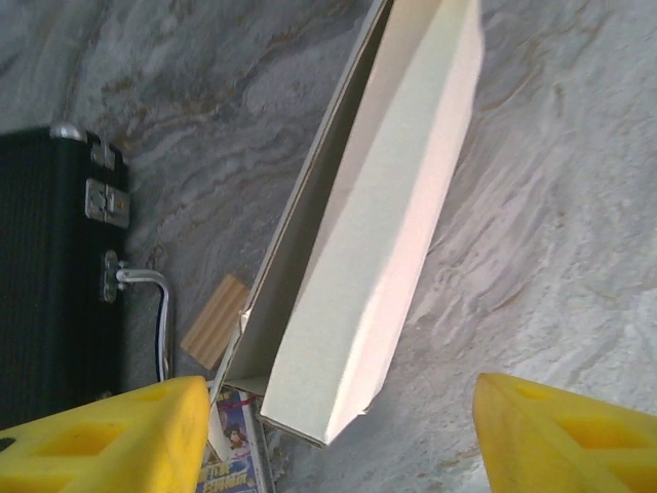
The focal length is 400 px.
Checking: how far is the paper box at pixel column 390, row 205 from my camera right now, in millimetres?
Roughly 147 mm.
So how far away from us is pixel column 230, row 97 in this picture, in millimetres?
Roughly 316 mm.
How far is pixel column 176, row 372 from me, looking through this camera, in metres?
Roughly 0.287 m.
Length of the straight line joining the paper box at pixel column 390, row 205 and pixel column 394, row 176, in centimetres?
Roughly 1.1 cm.
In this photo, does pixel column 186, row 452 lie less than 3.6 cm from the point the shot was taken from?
Nope.
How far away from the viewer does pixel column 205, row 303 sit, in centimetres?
Roughly 29.1 cm.
